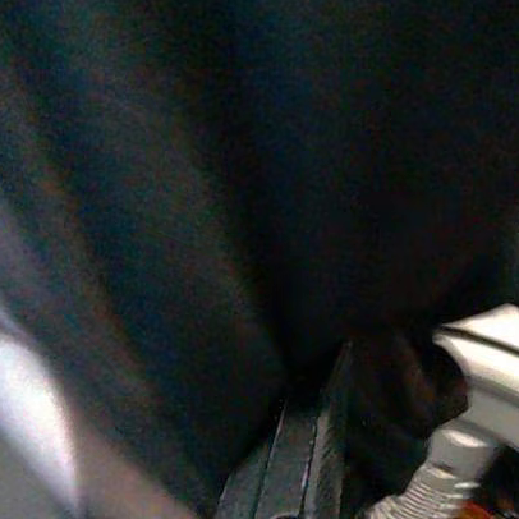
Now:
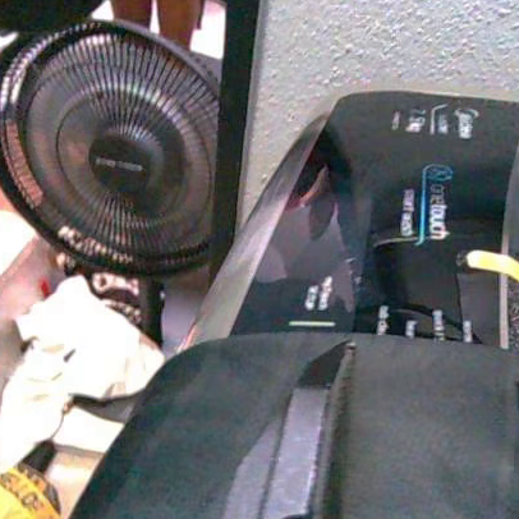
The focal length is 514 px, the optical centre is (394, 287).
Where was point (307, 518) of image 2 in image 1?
on the gripper
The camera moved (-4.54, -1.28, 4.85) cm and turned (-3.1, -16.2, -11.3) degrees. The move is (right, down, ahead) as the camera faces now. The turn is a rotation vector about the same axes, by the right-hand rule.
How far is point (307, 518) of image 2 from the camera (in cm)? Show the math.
Same point in image 1: it moves with the camera, so can't triangulate
Depth ≈ 6.7 cm
